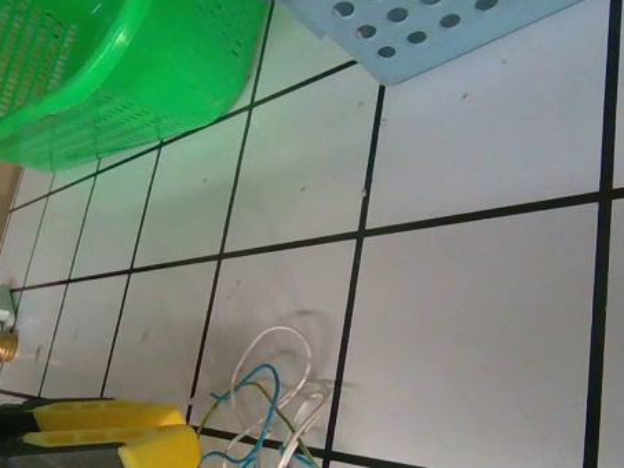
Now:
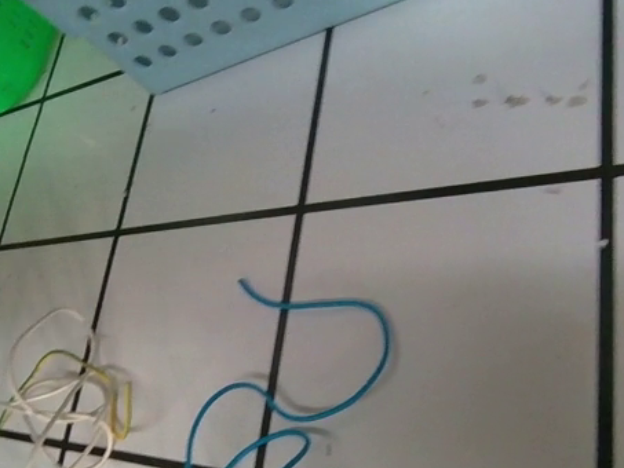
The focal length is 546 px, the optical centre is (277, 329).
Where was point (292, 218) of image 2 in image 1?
[595, 206]
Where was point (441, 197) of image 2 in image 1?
out of view
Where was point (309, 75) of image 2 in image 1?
[593, 41]
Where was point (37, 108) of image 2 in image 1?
[246, 114]
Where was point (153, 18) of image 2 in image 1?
[411, 4]
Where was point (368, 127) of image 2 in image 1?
out of view
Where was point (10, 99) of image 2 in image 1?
[220, 109]
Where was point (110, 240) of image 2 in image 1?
[353, 242]
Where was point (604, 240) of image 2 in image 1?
out of view
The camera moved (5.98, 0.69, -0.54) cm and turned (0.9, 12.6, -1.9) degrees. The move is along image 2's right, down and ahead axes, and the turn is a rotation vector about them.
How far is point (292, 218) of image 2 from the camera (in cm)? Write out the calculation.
In image 1: (595, 206)
Lens distortion: small
Without the rotation = (595, 206) rotated by (-0.9, -12.6, 1.9) degrees = (453, 234)
Parallax in x = 453 − 292 = 161 px
Pixels from centre = 453 − 277 = 176 px
Depth = (focal length × move right − pixels from centre × move ahead) / parallax = (546 × 5.98 − 176 × (-0.54)) / 161 = (3265.08 − (-95.04)) / 161 = 3360.12 / 161 = 20.9 cm
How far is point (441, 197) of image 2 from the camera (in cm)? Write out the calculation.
In image 1: out of view, so can't triangulate
Estimated depth ≈ 17.7 cm
